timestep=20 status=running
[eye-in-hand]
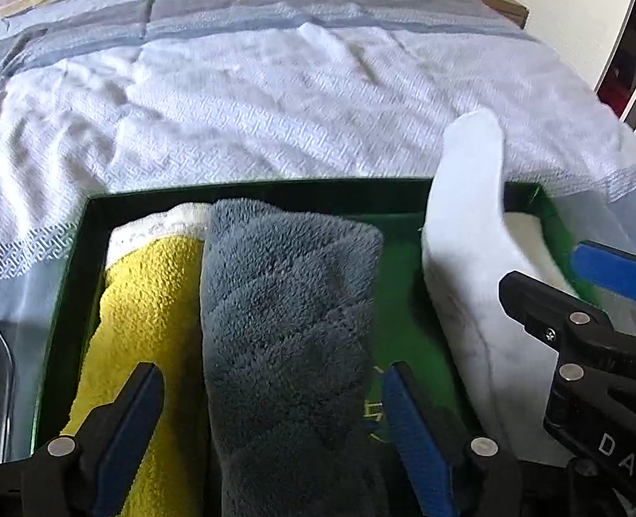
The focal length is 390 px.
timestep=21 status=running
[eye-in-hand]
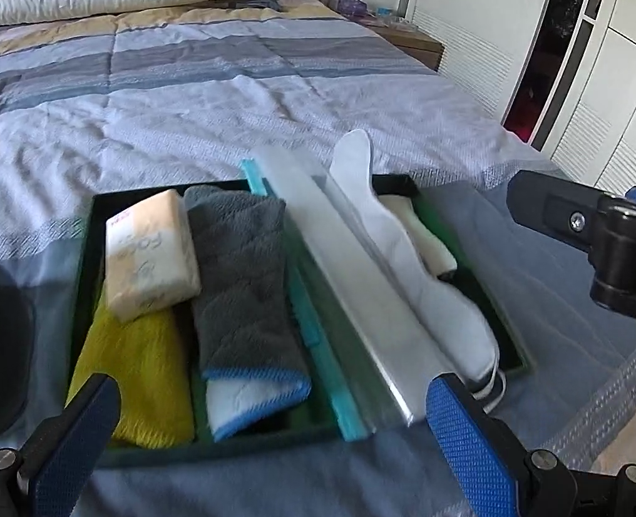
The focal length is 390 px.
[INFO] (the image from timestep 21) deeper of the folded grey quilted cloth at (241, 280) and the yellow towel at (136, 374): The folded grey quilted cloth.
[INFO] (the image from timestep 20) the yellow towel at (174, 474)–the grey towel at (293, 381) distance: 5.8 cm.
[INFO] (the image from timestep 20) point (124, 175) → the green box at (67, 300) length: 11.8 cm.
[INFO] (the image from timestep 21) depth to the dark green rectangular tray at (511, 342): 25.6 cm.
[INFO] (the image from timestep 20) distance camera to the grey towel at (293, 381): 12.4 cm.
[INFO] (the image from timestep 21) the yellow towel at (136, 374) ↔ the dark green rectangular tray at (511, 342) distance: 25.3 cm.
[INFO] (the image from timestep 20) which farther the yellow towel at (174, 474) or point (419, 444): The yellow towel at (174, 474).
